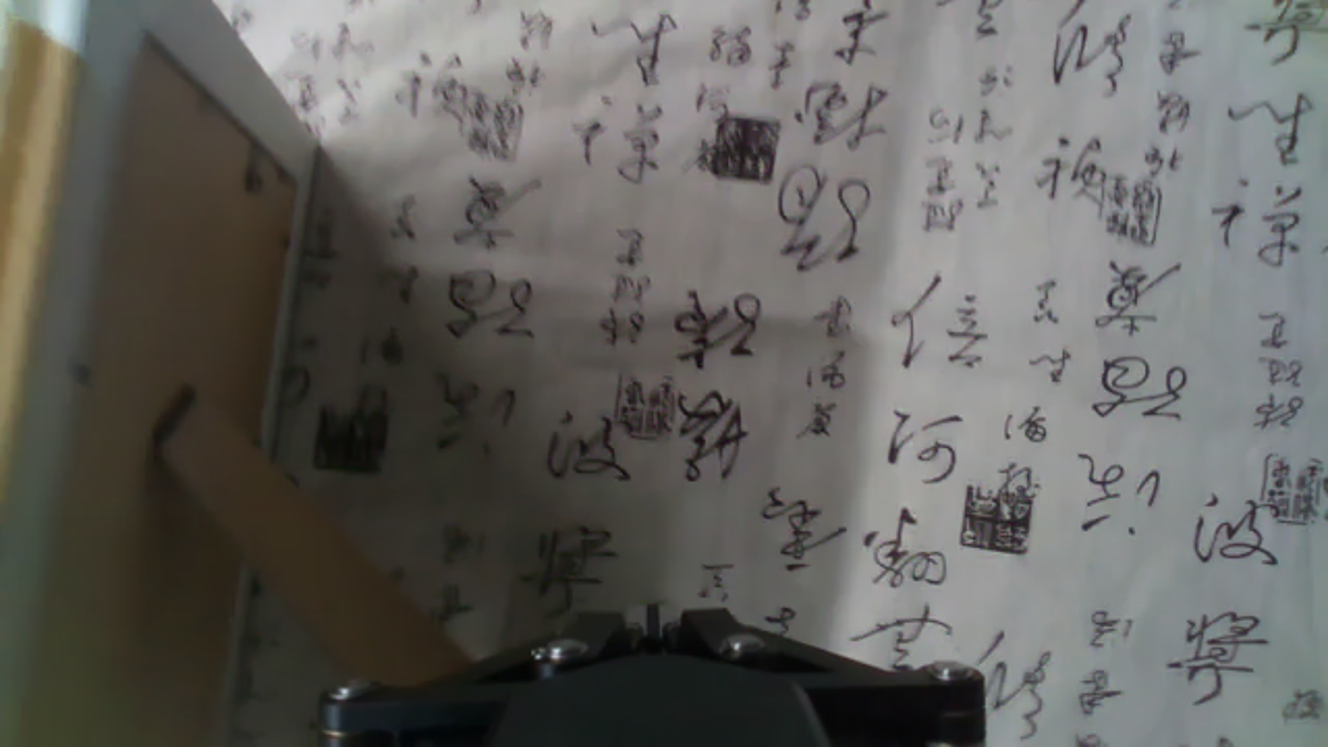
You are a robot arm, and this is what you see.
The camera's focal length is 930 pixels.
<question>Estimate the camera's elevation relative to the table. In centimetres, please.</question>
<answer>41.4</answer>
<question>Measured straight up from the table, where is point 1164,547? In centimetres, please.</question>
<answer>0.0</answer>
